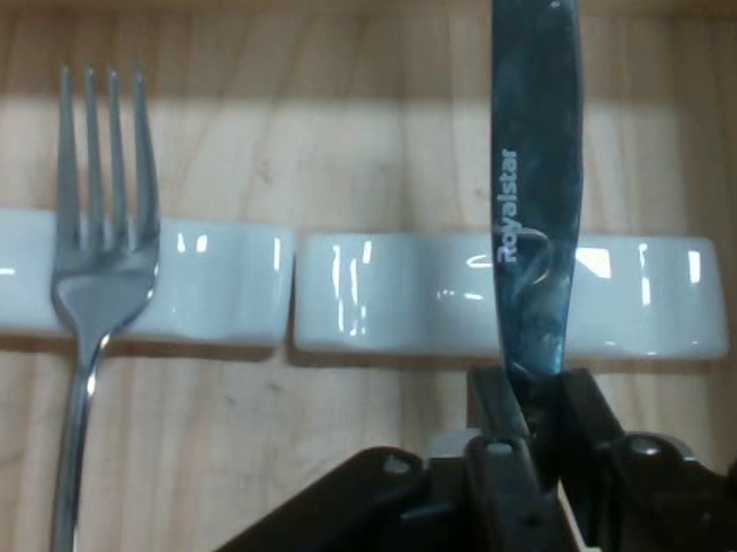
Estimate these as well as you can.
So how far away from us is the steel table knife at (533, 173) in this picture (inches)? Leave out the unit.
6.9

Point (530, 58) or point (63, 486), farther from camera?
point (63, 486)

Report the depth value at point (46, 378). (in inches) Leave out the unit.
9.5

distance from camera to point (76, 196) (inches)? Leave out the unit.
9.6

